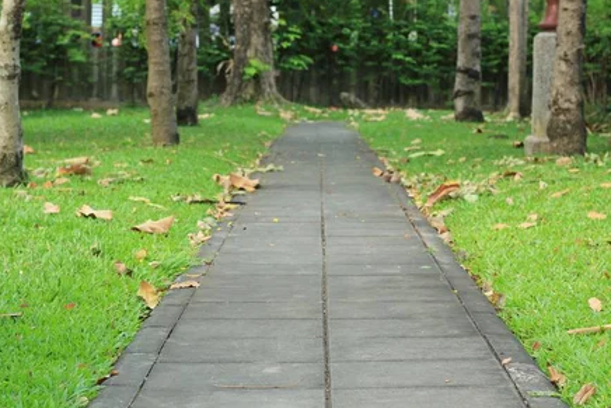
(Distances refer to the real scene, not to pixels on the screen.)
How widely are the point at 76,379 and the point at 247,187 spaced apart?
7.19m

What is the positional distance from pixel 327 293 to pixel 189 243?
1.91m

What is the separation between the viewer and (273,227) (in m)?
9.76

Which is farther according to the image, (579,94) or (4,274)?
(579,94)

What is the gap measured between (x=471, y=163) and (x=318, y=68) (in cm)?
1896

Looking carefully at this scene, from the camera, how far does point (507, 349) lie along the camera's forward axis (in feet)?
19.1

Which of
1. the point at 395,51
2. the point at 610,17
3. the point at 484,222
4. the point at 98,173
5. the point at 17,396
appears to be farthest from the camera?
the point at 395,51

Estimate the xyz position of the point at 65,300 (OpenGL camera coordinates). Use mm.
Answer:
(-1353, -545, -6630)

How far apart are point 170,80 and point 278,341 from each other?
1100cm

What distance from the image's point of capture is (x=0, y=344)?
5657mm

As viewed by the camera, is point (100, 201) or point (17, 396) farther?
point (100, 201)

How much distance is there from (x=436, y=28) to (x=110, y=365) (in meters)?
27.8

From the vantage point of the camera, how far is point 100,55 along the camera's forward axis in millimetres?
30395

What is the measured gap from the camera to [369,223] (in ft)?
32.9

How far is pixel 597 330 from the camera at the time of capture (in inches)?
234

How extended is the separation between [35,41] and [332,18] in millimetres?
8162

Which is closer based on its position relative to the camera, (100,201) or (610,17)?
(100,201)

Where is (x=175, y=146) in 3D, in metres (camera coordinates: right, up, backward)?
(-1.79, 0.79, -16.21)

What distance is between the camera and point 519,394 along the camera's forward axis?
508 cm

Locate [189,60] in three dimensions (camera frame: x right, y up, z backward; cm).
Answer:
(-205, 254, -2078)

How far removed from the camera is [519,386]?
17.1 ft

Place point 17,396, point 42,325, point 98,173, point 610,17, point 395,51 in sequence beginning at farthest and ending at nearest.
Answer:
point 395,51
point 610,17
point 98,173
point 42,325
point 17,396

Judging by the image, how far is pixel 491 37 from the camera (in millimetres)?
31604
